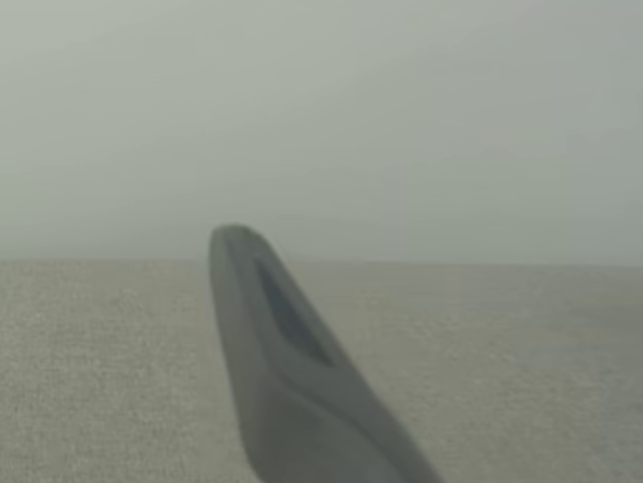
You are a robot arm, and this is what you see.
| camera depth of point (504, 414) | 426 mm |
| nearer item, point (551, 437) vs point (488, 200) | point (551, 437) |
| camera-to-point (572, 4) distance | 715 mm |
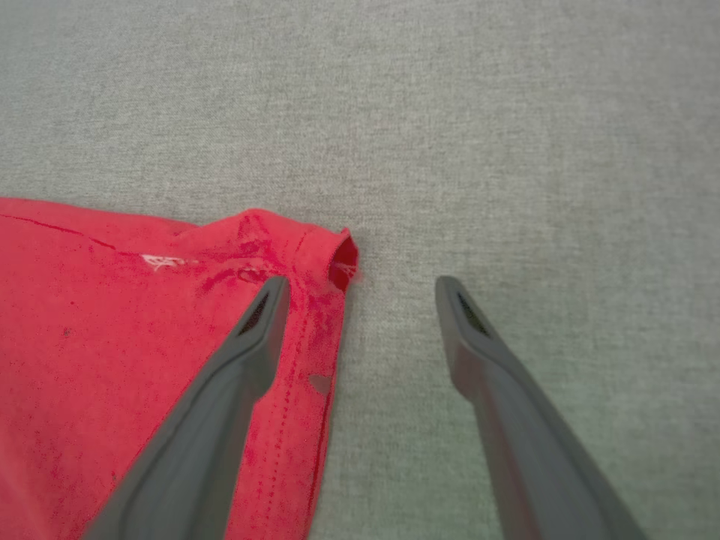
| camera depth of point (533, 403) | 69 mm |
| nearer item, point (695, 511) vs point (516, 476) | point (516, 476) |
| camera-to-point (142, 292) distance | 145 mm |
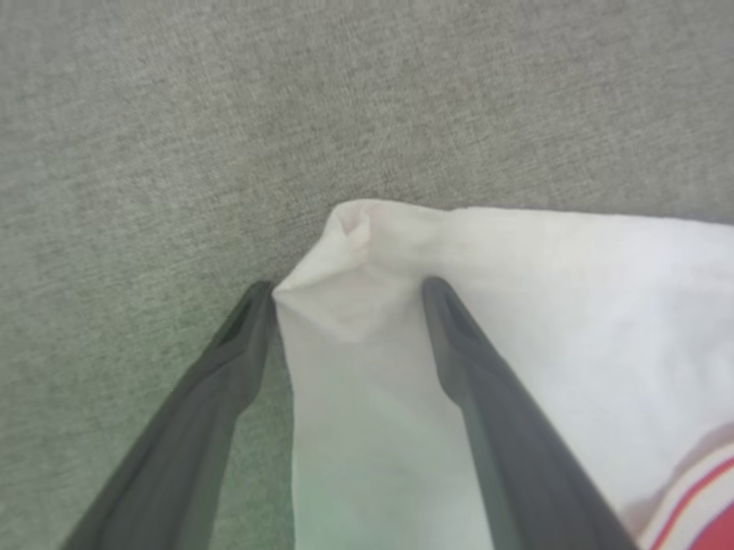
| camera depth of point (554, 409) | 110 mm |
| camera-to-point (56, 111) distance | 97 mm |
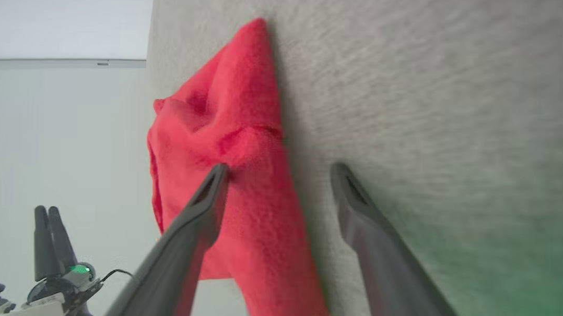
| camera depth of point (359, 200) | 87 mm |
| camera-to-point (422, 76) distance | 69 mm |
